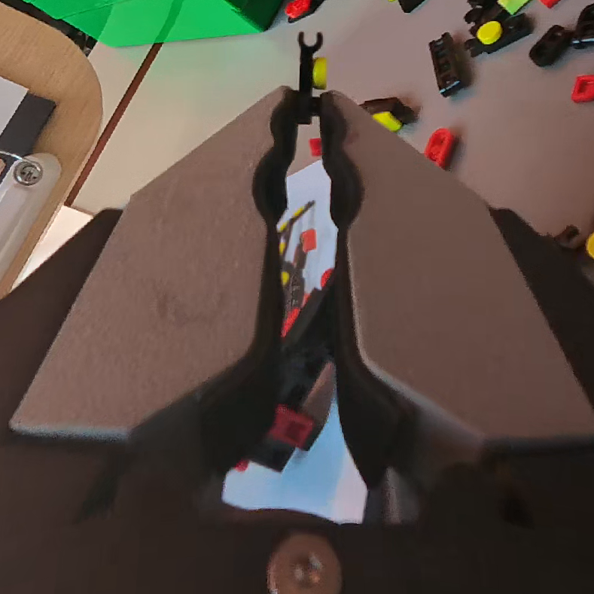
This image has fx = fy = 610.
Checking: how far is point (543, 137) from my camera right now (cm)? Its depth is about 16.9 centimetres.
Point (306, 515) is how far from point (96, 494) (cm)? The distance is about 12.1 centimetres.
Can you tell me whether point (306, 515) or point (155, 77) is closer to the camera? I'd say point (306, 515).
